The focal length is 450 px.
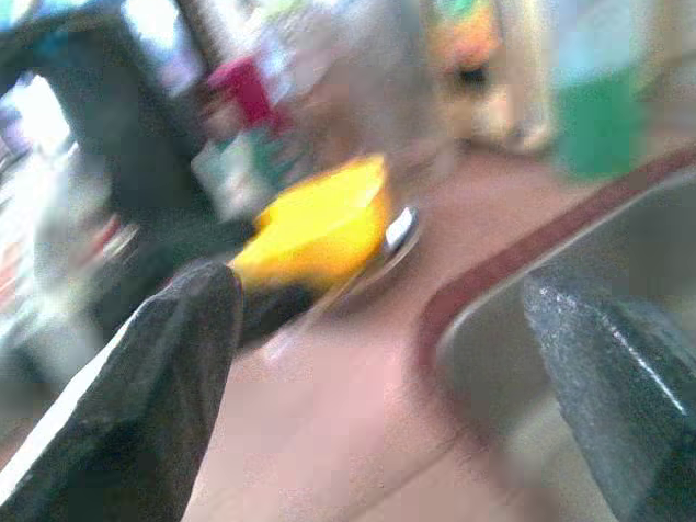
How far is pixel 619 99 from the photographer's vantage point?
314 mm

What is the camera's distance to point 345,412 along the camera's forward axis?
24.1 cm

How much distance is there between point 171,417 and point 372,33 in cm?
39.4

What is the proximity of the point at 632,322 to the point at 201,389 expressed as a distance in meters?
0.072

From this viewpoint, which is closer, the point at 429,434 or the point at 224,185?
the point at 429,434

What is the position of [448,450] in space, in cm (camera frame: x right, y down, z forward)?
(4.6, 8.7, 20.1)

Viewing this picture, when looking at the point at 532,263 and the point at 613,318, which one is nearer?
the point at 613,318

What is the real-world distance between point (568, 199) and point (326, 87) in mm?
262

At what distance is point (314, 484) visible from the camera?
8.30 inches

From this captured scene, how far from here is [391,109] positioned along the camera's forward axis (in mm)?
419

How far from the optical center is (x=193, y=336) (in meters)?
0.072

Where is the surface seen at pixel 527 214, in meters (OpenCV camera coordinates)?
(0.141, -0.037, 0.343)

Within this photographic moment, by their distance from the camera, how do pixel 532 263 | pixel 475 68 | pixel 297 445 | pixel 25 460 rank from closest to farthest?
pixel 25 460 < pixel 297 445 < pixel 532 263 < pixel 475 68

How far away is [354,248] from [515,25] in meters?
0.221

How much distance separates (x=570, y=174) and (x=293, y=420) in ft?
0.953

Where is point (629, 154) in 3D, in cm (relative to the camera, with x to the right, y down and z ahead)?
(21.9, -8.3, 33.6)

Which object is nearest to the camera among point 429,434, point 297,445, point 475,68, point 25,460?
point 25,460

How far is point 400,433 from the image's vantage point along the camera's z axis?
0.715 feet

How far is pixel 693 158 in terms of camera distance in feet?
1.118

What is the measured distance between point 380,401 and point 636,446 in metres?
0.181

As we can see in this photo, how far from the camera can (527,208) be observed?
0.350 m

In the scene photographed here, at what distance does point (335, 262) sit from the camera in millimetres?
308
